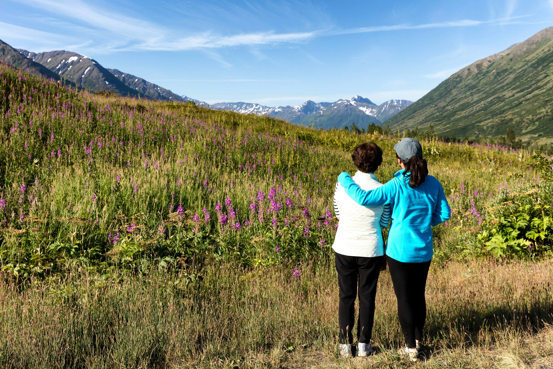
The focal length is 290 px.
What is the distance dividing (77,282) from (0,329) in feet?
2.61

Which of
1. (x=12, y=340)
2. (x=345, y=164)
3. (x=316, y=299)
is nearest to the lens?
(x=12, y=340)

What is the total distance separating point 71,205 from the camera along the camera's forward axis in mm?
5109

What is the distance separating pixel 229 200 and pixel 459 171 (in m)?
10.5

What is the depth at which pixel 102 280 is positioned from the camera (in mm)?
3484

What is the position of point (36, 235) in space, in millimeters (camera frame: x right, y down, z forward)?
(-3412, 722, 4117)

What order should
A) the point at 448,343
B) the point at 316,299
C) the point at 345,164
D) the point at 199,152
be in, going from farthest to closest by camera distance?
the point at 345,164, the point at 199,152, the point at 316,299, the point at 448,343

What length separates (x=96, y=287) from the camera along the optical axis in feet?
11.1

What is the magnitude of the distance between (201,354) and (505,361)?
285 cm

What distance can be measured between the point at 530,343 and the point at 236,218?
173 inches

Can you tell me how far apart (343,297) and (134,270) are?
2823mm

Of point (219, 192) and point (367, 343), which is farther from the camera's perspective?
point (219, 192)

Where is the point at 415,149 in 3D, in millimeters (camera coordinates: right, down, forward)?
(1297, -326, 2703)

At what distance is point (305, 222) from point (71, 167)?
5.52 meters

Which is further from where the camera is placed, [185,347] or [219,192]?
[219,192]

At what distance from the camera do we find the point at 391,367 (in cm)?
269

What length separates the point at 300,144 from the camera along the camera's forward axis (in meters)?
12.3

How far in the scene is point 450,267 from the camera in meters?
4.97

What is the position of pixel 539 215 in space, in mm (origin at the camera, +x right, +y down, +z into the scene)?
(4753, 563, 5227)

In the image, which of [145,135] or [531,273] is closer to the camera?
[531,273]

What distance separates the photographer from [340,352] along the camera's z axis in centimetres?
283

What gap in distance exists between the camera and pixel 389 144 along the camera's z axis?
1628cm

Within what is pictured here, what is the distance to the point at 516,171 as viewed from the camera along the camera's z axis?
39.1 feet
